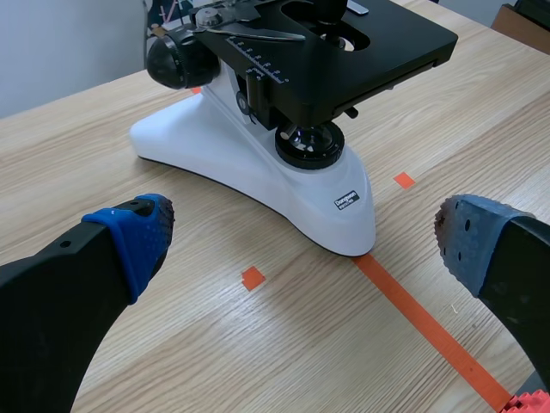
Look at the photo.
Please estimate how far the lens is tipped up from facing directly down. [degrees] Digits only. 37
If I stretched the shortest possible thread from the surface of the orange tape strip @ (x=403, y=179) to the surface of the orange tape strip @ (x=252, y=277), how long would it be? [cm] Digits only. 19.7
